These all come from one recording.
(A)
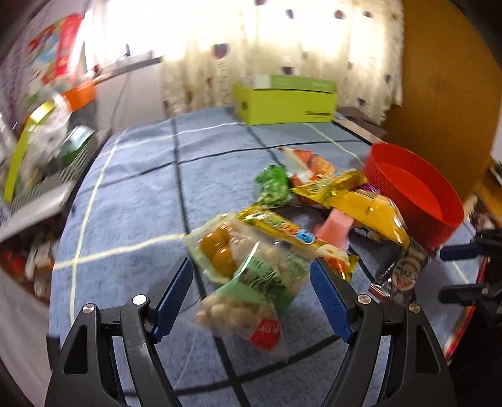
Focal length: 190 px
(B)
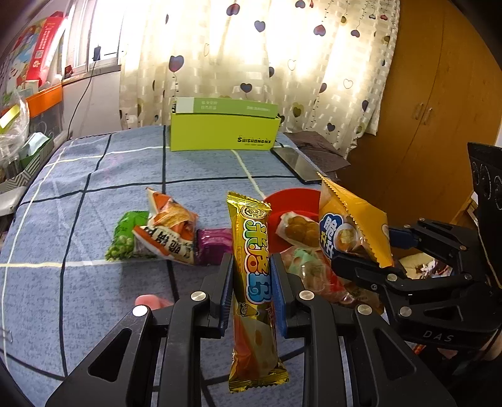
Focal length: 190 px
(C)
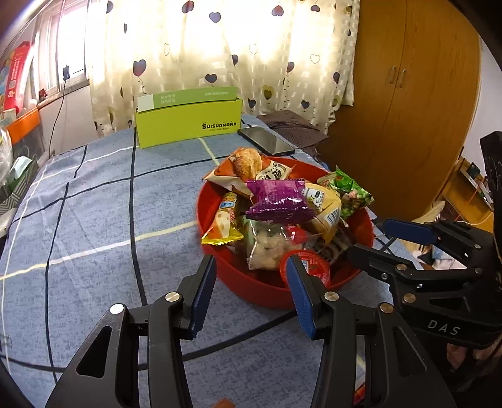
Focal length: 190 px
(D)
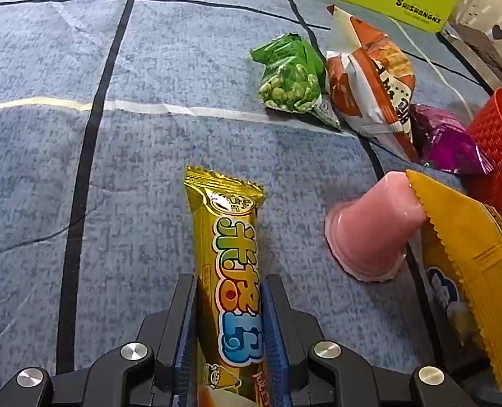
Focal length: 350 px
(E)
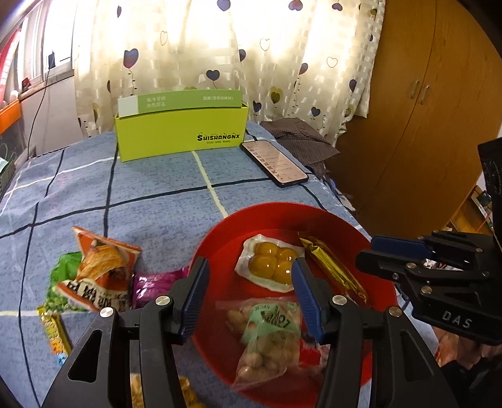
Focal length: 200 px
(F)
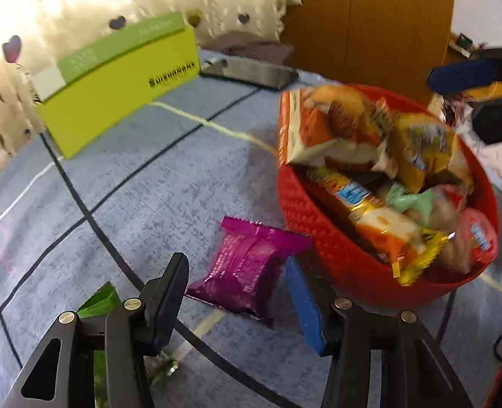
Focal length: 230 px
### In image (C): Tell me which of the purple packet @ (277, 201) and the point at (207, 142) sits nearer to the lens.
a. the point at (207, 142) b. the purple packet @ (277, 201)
b

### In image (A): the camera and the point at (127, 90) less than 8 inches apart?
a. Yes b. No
b

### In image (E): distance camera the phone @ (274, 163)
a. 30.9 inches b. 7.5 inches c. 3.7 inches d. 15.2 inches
d

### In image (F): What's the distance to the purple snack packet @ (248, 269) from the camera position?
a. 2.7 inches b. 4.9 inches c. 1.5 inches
b

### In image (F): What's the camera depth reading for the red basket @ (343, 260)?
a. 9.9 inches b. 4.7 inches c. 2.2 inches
b

